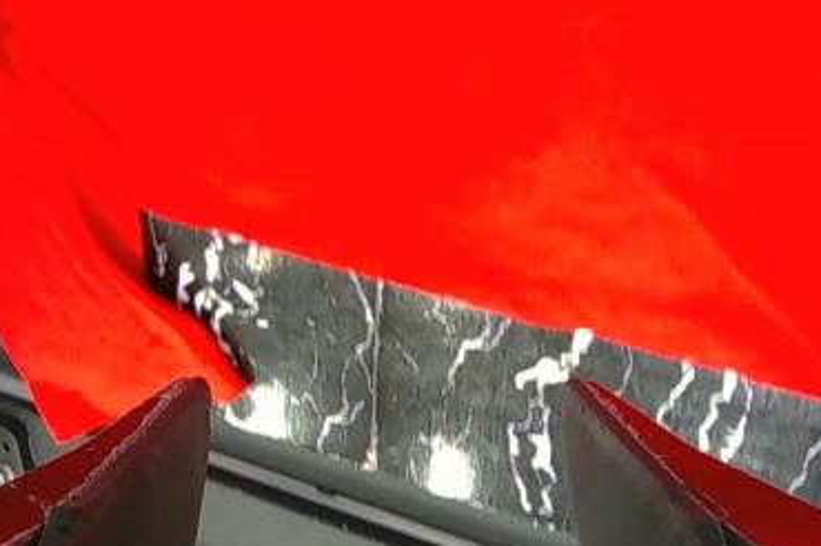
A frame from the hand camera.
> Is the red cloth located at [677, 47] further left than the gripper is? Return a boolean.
false
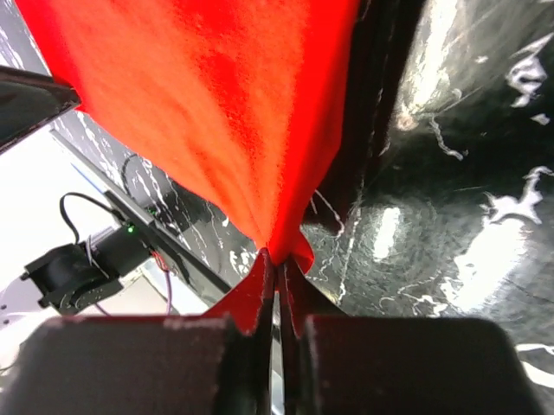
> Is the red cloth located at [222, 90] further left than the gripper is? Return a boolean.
true
